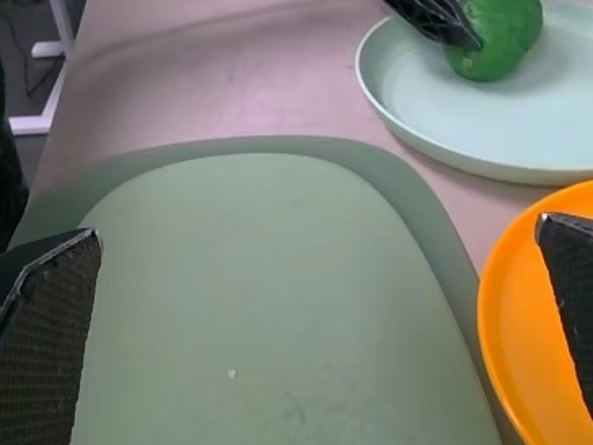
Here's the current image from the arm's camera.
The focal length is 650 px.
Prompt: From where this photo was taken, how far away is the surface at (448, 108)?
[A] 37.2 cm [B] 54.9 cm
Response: A

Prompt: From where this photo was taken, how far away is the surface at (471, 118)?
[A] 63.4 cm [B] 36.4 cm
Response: B

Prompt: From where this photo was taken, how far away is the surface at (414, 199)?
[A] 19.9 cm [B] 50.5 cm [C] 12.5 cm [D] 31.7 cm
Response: D

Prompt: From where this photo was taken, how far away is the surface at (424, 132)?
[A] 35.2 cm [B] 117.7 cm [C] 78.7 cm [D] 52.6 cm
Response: A

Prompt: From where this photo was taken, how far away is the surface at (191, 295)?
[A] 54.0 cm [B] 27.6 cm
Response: B

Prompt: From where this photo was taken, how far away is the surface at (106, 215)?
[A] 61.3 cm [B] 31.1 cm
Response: B

